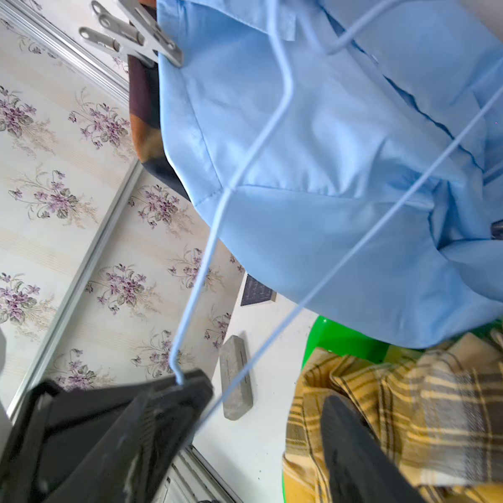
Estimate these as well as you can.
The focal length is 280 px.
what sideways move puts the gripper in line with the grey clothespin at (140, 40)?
left: 6.6 cm
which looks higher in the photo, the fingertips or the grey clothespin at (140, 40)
the grey clothespin at (140, 40)
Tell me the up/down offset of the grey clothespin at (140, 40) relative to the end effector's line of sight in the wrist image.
up: 12.1 cm
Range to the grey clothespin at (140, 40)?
19.3 cm
